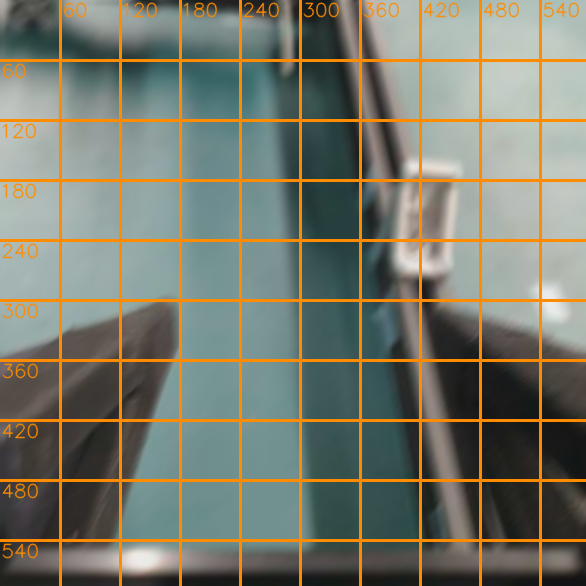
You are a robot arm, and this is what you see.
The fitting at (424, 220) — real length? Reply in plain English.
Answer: It measures roughly 3.8 cm.
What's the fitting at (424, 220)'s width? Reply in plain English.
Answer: Probably around 2.2 cm.
